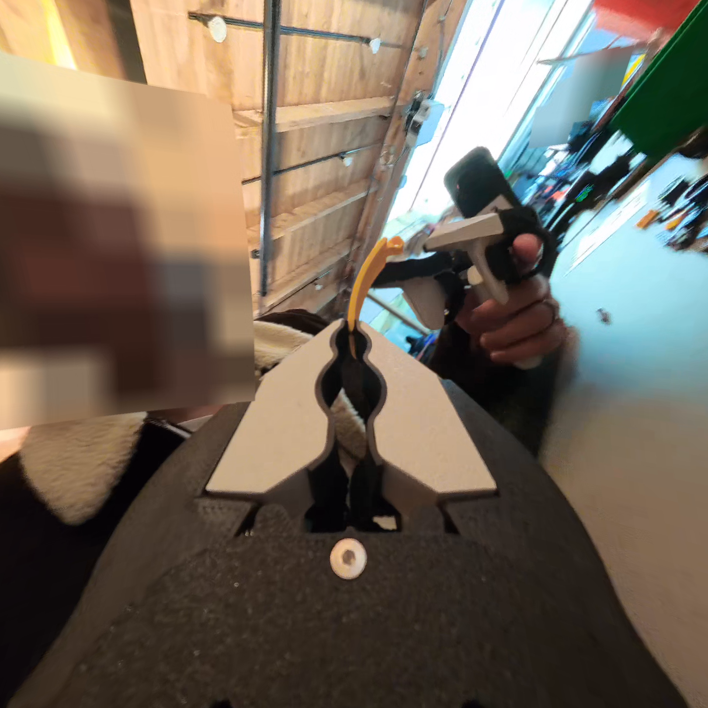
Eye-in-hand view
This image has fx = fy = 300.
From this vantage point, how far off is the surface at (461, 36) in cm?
about 423 cm

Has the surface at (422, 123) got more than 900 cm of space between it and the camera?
no

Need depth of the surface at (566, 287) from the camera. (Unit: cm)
about 46 cm

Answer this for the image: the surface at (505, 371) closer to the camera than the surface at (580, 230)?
yes

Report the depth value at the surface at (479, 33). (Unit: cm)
about 433 cm

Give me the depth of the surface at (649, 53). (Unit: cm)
about 65 cm

